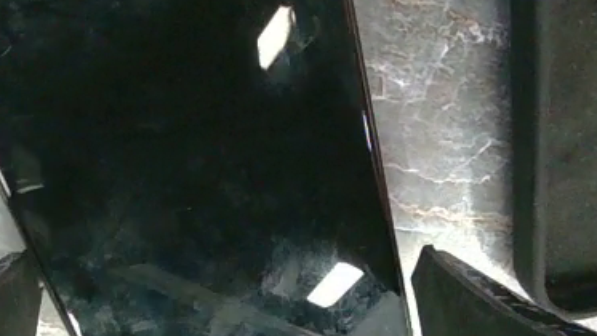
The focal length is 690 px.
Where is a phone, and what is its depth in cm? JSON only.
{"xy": [148, 29], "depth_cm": 12.4}
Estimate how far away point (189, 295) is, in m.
0.15
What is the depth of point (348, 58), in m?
0.13
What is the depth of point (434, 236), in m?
0.16
